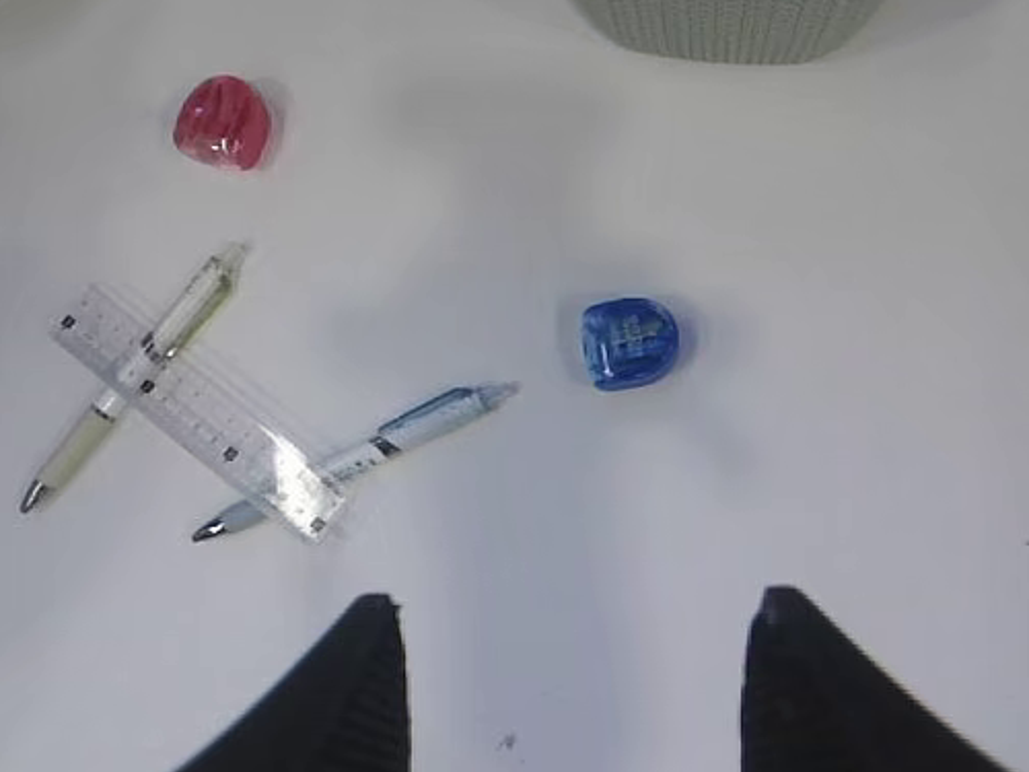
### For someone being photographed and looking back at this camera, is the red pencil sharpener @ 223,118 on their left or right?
right

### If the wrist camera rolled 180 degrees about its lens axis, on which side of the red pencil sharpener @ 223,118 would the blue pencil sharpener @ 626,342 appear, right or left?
left

